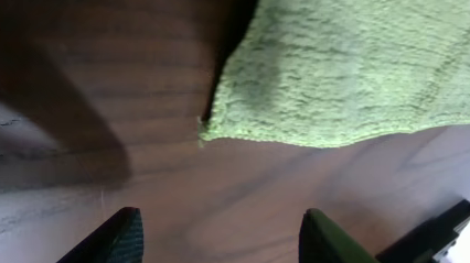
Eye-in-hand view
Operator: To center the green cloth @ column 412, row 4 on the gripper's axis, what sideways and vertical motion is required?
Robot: right by 7.5 cm, then up by 4.5 cm
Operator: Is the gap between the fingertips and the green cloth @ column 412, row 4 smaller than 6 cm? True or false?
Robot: false
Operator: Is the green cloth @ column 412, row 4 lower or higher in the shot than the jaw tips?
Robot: higher
